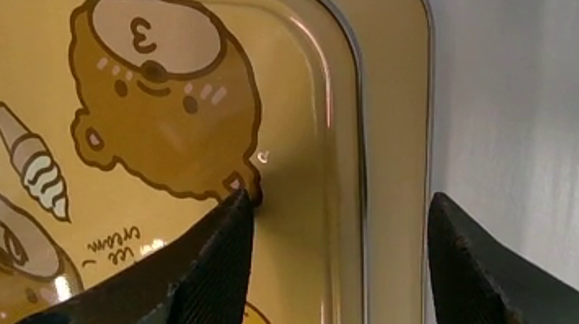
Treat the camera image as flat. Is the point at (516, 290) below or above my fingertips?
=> below
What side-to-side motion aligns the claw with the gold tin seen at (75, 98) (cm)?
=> 7.0 cm to the left
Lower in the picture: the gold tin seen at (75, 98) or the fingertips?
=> the fingertips
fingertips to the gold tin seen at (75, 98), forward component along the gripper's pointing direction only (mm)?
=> 31 mm
